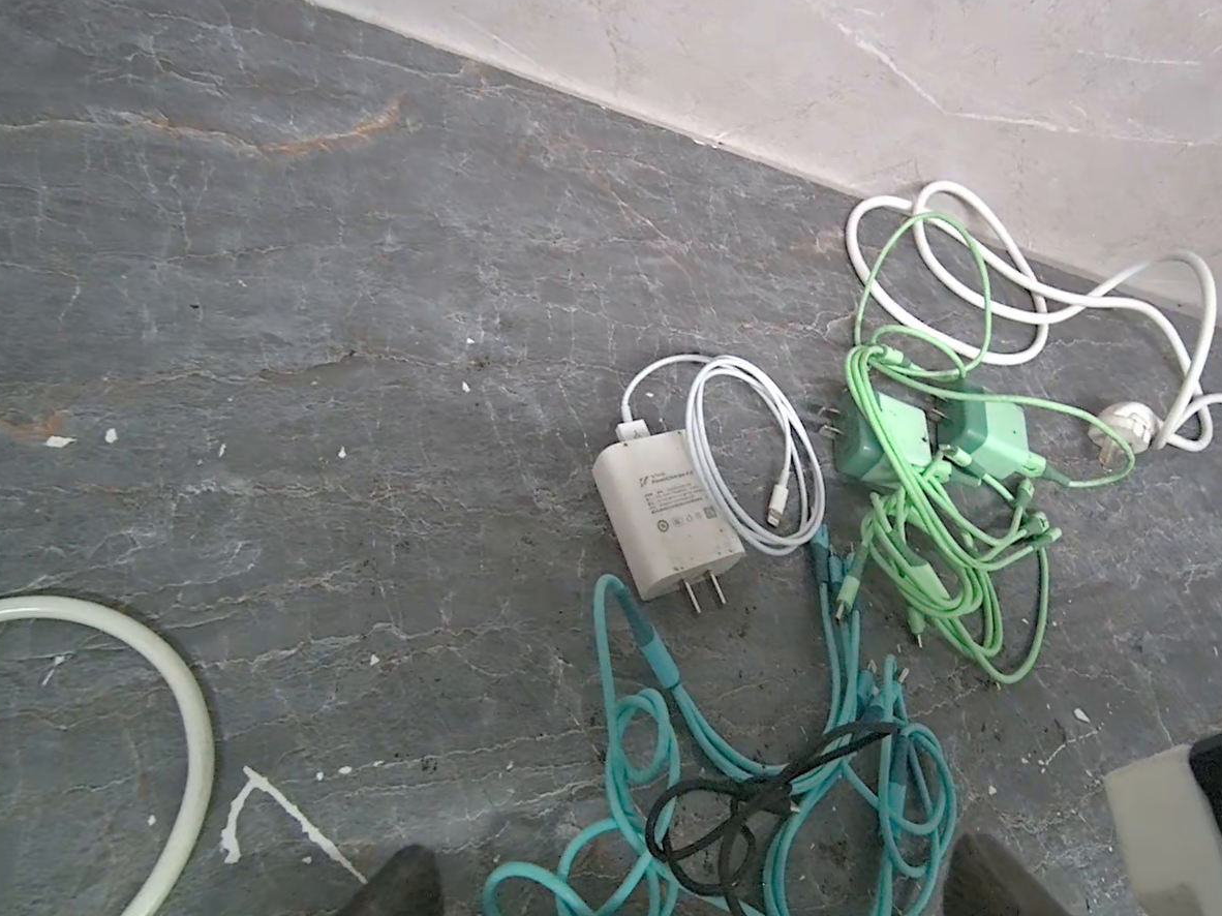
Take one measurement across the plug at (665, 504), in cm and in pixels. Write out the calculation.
Actual size ≈ 6.3 cm
Edge pixels: (641, 435), (693, 582)
Size in pixels = √((693 − 641)² + (582 − 435)²) = 156 px
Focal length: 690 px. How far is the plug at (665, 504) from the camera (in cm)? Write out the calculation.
Distance from the camera = focal length × actual size ÷ size in pixels = 690 × 6.3 ÷ 156 = 27.9 cm
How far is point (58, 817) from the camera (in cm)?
19.6
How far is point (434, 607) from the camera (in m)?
0.260
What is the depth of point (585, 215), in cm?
38.4
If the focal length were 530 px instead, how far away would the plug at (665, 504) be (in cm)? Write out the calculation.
Distance from the camera = focal length × actual size ÷ size in pixels = 530 × 6.3 ÷ 156 = 21.4 cm
